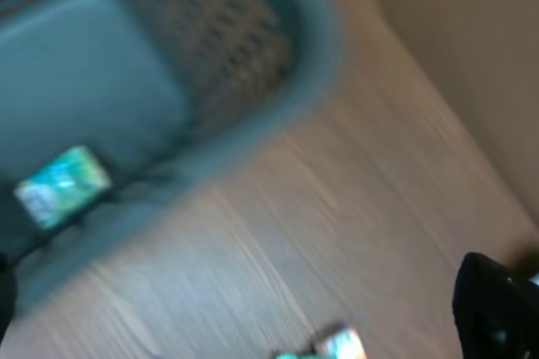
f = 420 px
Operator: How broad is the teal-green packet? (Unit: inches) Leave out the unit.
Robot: 2.3
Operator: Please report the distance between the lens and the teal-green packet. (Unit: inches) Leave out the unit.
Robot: 16.8
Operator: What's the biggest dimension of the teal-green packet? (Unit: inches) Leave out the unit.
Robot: 3.4
